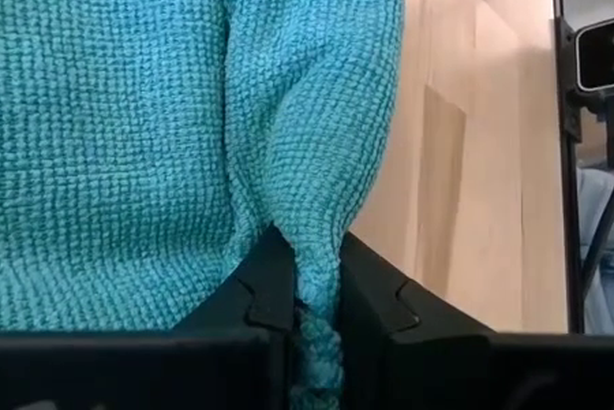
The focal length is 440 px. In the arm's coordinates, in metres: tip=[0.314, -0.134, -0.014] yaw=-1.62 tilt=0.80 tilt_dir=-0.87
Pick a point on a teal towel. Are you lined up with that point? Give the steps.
Teal towel: pixel (314, 276)
Where the gripper would land if it went straight down: (267, 244)
Gap right in the image ≈ -0.017 m (measured parallel to the ground, though from here the point appears right of the landing spot)
Gap up in the image ≈ -0.006 m
Image right, in the arm's axes = (cos(yaw), sin(yaw)) = (cos(-1.62), sin(-1.62)) = (-0.049, -0.999)
Image up, in the arm's axes = (-sin(yaw), cos(yaw)) = (0.999, -0.049)
Move = gap right × image right + gap up × image up = -0.017 × (-0.049, -0.999) + (-0.006) × (0.999, -0.049) = (-0.005, 0.017) m
Goal = tip + move = (0.314, -0.134) + (-0.005, 0.017) = (0.309, -0.117) m
Distance to move = √((-0.005)² + 0.017²) = 0.018 m
Lined up (within 0.02 m)? 0.018 < 0.02, so yes
